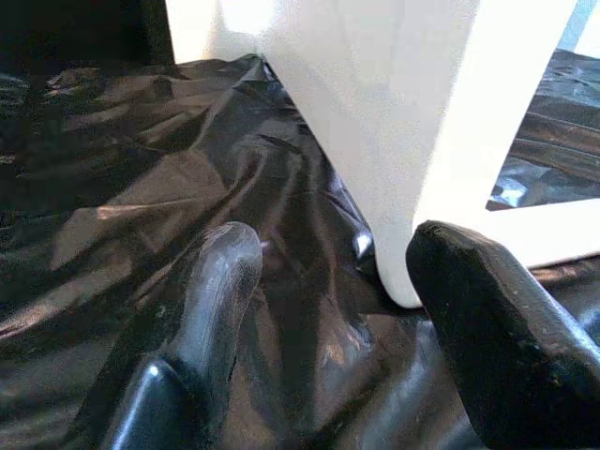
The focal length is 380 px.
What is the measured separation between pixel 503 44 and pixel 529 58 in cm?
1.2

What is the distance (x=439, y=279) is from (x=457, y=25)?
0.096 m

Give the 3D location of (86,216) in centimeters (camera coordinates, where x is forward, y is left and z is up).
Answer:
(24.4, 14.2, 0.7)

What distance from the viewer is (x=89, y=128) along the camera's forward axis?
33.9 cm

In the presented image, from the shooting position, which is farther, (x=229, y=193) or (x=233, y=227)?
(x=229, y=193)

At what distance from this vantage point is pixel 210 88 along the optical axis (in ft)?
1.440

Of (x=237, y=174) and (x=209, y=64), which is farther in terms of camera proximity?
(x=209, y=64)

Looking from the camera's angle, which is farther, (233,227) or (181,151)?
(181,151)

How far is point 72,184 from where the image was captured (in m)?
0.271

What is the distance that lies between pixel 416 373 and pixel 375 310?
3.8 cm

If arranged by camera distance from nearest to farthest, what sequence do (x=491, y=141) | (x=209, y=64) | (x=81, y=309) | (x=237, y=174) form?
(x=491, y=141) < (x=81, y=309) < (x=237, y=174) < (x=209, y=64)

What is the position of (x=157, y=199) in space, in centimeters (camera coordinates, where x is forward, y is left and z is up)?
(26.6, 10.5, 1.9)

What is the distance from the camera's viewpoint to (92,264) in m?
0.211

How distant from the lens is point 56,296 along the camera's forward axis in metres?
0.192

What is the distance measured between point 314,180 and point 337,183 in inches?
0.76

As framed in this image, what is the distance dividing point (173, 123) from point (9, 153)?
0.434 feet

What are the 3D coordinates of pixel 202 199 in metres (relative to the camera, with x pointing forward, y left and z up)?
(0.269, 0.074, 0.019)

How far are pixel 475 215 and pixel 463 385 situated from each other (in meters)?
0.117

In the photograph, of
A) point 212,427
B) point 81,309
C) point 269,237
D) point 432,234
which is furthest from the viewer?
point 269,237

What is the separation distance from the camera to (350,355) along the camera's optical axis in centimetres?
17.7

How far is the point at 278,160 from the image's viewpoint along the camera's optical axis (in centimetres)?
32.2

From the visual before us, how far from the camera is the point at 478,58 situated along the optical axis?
13.1 cm

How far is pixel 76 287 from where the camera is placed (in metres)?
0.198
